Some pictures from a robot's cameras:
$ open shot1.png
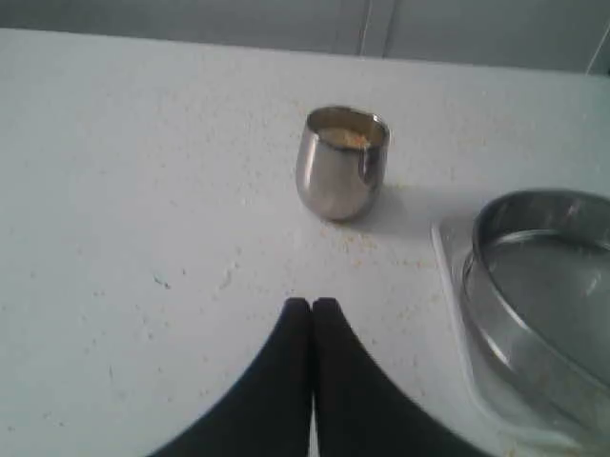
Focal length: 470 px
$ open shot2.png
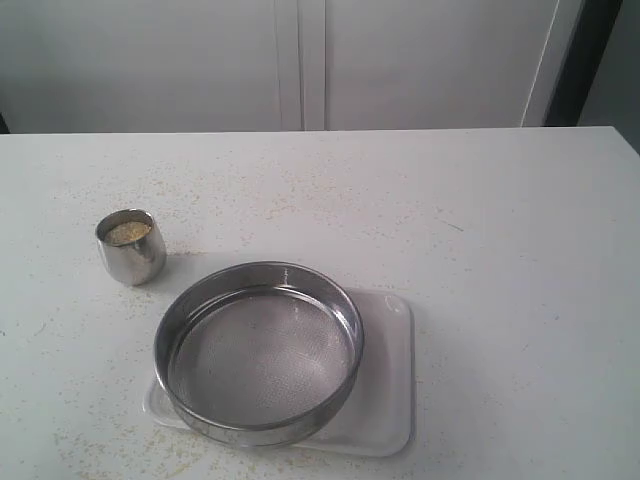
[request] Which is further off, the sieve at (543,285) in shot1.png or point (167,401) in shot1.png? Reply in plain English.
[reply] Between the sieve at (543,285) in shot1.png and point (167,401) in shot1.png, the greater distance from the camera belongs to the sieve at (543,285) in shot1.png.
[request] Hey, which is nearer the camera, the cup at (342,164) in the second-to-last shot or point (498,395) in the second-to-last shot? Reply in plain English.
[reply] Between the cup at (342,164) in the second-to-last shot and point (498,395) in the second-to-last shot, the one more in the foreground is point (498,395) in the second-to-last shot.
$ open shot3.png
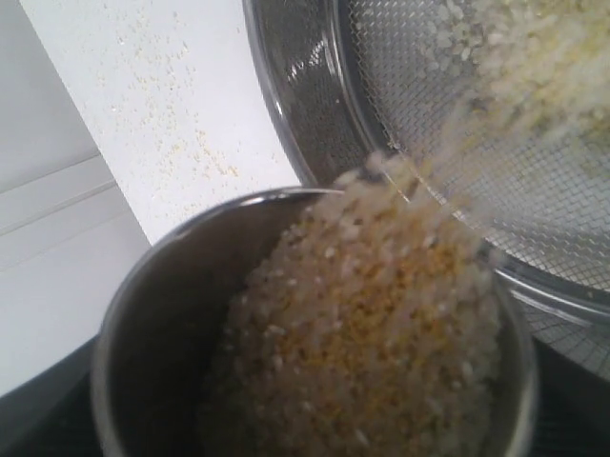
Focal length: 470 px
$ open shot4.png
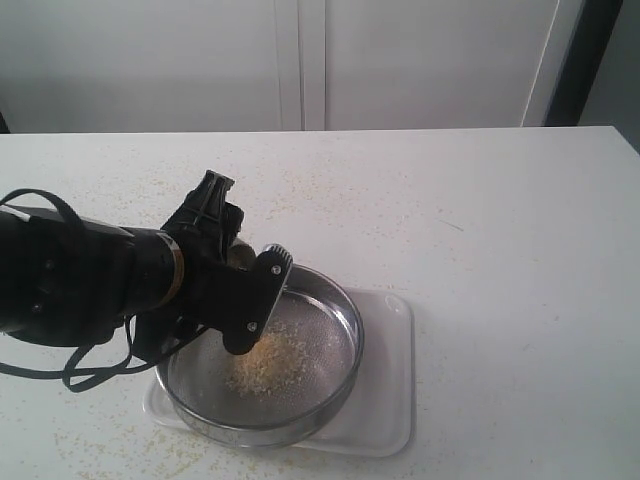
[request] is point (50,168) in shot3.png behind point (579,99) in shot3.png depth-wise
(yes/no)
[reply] Yes
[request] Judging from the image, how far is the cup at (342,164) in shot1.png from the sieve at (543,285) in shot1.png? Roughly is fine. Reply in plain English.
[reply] A straight line from the cup at (342,164) in shot1.png to the sieve at (543,285) in shot1.png would be 17cm long.
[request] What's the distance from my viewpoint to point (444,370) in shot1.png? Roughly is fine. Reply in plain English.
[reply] By my estimate, point (444,370) in shot1.png is 29cm from the camera.
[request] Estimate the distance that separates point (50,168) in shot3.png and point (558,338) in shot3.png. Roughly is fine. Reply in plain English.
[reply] The straight-line distance between point (50,168) in shot3.png and point (558,338) in shot3.png is 89cm.
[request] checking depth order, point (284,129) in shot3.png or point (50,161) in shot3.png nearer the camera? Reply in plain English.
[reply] Between point (284,129) in shot3.png and point (50,161) in shot3.png, the lens is nearest to point (284,129) in shot3.png.
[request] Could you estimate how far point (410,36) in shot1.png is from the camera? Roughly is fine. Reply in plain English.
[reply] Point (410,36) in shot1.png sits 111cm from the camera.
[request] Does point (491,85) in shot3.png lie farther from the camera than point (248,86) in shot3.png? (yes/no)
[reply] No
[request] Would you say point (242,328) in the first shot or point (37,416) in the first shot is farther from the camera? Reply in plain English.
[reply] Depth comparison of point (242,328) in the first shot and point (37,416) in the first shot: the farther is point (242,328) in the first shot.
